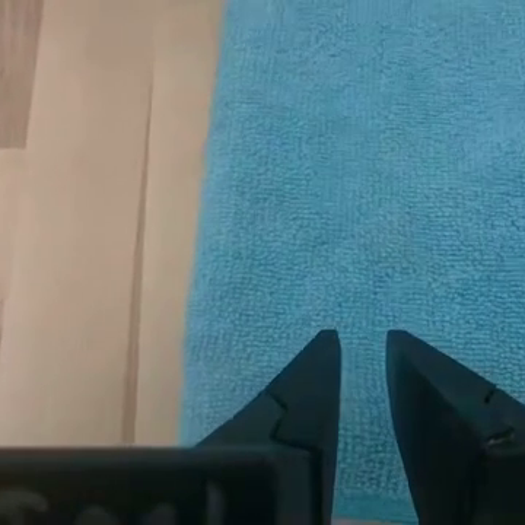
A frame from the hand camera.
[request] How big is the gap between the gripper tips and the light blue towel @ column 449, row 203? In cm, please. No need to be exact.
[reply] 6 centimetres.
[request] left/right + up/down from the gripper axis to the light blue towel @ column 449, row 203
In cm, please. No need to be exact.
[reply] Right 3 centimetres; up 2 centimetres.
